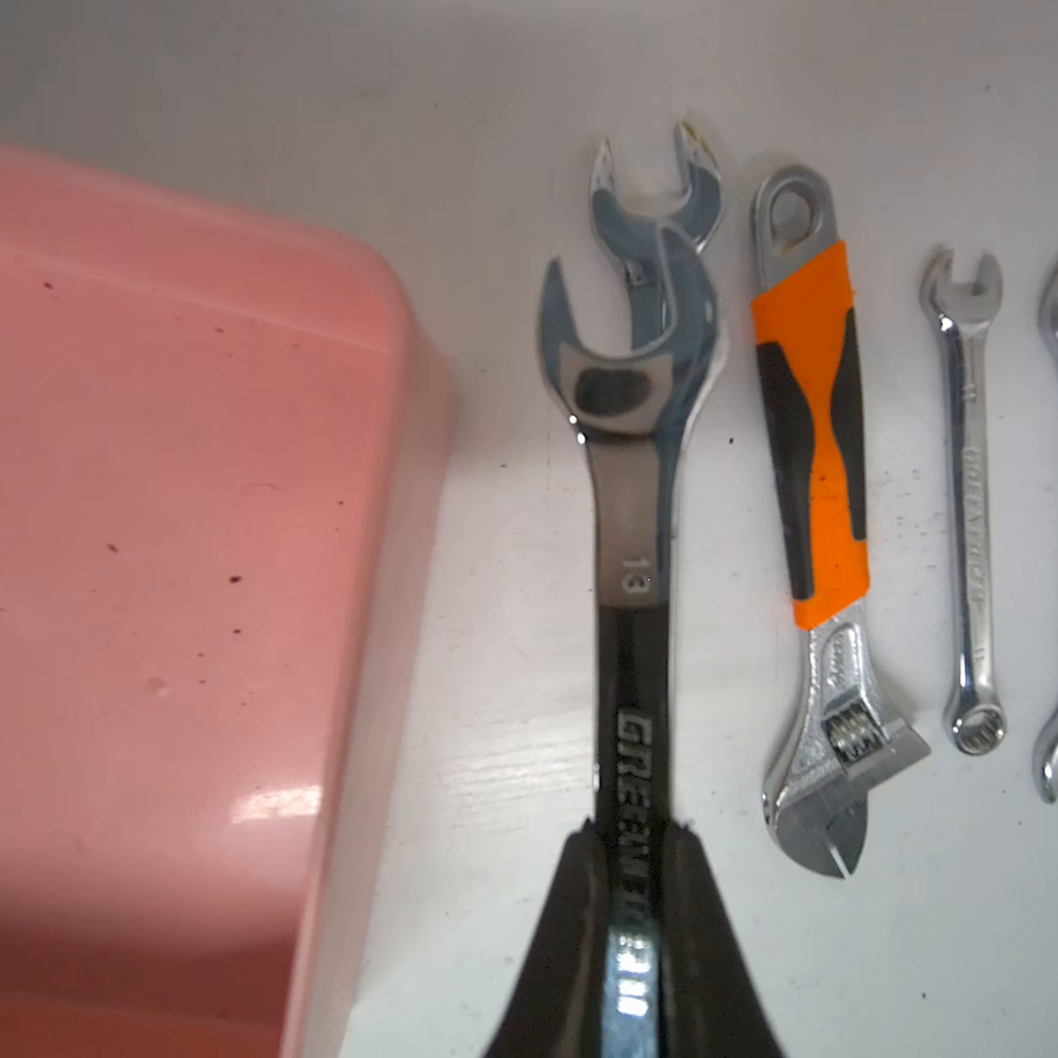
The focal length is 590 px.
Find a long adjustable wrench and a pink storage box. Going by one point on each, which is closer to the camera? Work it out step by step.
Long adjustable wrench: pixel (853, 743), depth ≈ 20.4 cm
Pink storage box: pixel (112, 394), depth ≈ 16.6 cm
Depths: 16.6 < 20.4
Closer: pink storage box
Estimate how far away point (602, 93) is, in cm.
16.9
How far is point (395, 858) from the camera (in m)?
0.198
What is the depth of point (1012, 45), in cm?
18.0
